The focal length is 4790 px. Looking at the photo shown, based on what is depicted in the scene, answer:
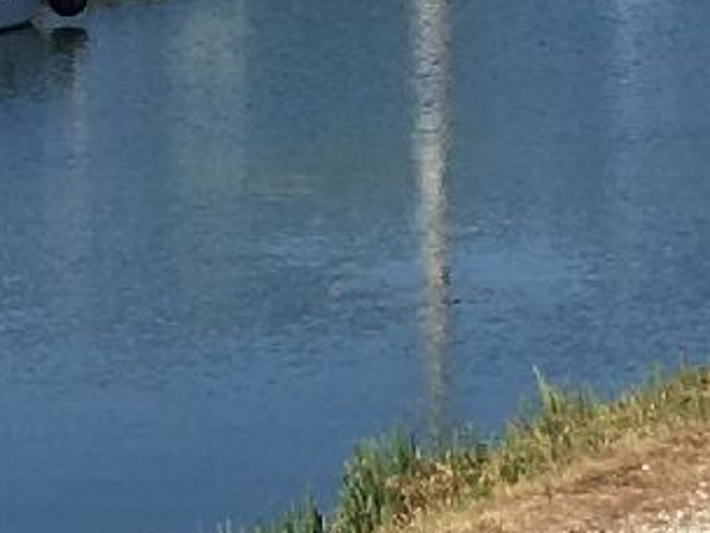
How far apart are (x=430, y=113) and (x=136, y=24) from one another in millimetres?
11283

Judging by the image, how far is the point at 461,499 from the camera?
699 inches

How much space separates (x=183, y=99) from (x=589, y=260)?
42.3 feet

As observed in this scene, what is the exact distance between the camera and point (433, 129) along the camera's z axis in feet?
127

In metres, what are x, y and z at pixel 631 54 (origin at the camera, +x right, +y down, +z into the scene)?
(2.64, -2.02, 45.76)

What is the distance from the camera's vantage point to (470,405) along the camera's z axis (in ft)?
77.9

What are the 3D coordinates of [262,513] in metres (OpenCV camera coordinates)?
(-0.40, 1.06, 20.62)

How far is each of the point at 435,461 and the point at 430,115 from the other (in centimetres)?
2104

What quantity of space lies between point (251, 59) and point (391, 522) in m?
28.6

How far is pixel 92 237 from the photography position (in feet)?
105

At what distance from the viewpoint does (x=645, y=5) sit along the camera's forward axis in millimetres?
52380

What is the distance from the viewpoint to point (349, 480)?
1921cm

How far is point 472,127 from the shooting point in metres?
38.7

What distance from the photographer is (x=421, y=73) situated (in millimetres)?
43931

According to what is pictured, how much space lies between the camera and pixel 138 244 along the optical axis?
3138 centimetres

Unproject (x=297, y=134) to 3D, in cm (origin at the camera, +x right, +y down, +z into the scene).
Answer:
(-46, -106, 3843)
